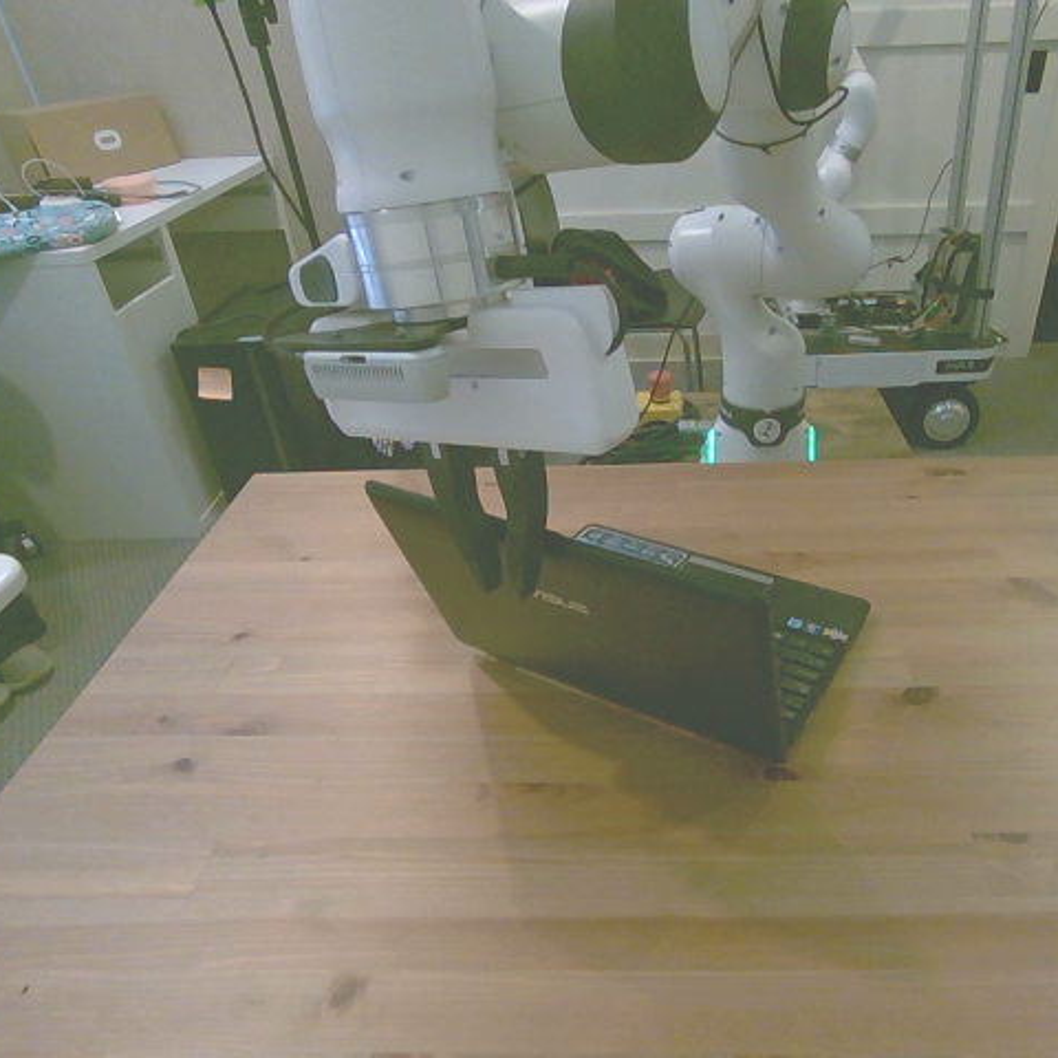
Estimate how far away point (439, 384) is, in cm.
44.9
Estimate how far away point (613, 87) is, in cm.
39.9
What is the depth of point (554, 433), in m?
0.423
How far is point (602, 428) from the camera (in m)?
0.408
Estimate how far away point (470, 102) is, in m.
0.385
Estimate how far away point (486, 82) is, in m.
0.390
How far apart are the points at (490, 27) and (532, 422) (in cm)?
19.3
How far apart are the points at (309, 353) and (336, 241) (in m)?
0.087
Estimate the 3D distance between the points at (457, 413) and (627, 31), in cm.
19.7
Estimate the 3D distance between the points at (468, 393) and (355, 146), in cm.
12.3
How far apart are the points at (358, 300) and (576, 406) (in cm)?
12.3
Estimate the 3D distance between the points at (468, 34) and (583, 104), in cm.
6.2
